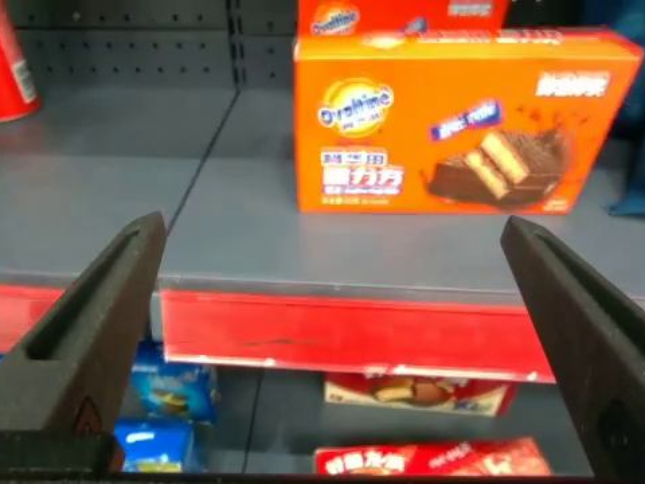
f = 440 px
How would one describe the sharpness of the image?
Somewhat soft and blurry

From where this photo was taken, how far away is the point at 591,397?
0.086 m

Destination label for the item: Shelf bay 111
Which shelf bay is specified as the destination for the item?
The specified destination is shelf bay 111.

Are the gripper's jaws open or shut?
Open

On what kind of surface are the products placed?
The products are placed on grey shelves.

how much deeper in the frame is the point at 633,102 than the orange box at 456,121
0.092 m

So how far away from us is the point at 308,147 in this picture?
0.269 m

